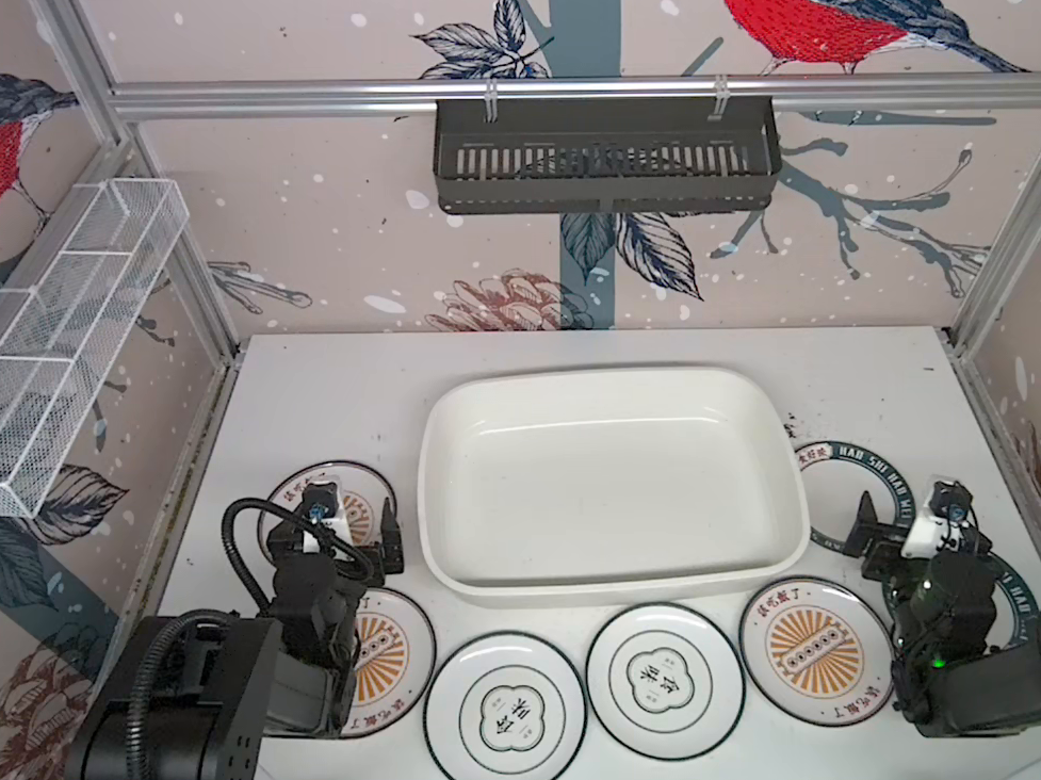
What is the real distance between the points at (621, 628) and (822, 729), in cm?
24.1
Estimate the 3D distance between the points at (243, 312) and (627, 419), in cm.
63.6
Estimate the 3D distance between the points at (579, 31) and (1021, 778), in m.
0.863
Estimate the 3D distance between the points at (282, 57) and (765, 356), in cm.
78.7
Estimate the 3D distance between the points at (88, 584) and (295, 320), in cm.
49.4
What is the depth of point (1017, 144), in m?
1.013
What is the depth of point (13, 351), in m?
0.753
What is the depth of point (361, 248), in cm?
115.4
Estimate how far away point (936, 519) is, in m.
0.778
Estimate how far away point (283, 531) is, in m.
0.843
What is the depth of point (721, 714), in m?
0.855
